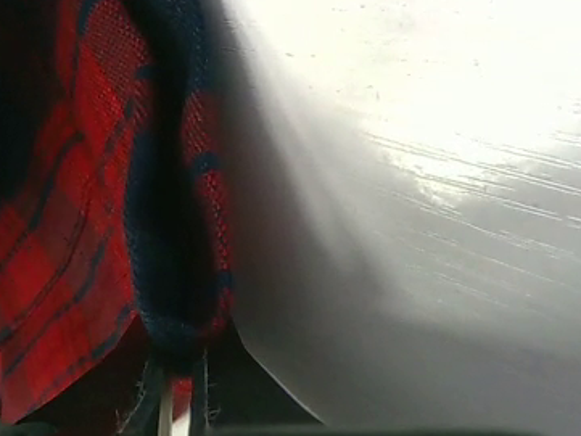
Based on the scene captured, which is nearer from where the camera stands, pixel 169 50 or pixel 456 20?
pixel 456 20

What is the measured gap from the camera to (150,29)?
0.118 meters

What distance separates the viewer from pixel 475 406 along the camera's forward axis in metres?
0.095

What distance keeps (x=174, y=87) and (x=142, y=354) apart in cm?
5.1

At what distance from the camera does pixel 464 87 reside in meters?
0.079

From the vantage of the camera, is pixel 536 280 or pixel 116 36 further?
pixel 116 36

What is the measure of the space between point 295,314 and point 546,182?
0.181 ft

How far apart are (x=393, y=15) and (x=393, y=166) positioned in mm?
20

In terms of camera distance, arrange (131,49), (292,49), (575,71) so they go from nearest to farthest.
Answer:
(575,71) < (292,49) < (131,49)

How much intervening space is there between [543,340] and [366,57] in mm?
43

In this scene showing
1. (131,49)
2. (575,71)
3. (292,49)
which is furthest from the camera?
(131,49)

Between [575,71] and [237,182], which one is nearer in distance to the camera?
[575,71]

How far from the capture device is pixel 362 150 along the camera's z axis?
93mm

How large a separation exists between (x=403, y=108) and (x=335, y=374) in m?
0.053

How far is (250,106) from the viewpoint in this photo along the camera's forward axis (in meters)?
0.107

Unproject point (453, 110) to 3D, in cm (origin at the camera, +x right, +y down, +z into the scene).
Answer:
(2.0, -1.3, 8.1)

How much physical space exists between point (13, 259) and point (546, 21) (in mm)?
164

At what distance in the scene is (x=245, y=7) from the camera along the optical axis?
99 mm

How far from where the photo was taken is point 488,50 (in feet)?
0.246

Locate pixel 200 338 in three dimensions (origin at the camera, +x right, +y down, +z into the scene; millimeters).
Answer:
(-16, 21, 110)

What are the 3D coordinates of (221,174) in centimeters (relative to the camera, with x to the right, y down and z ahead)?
(-1.3, -0.8, 11.5)

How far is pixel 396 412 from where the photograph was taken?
0.108 metres

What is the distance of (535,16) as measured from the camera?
0.231ft
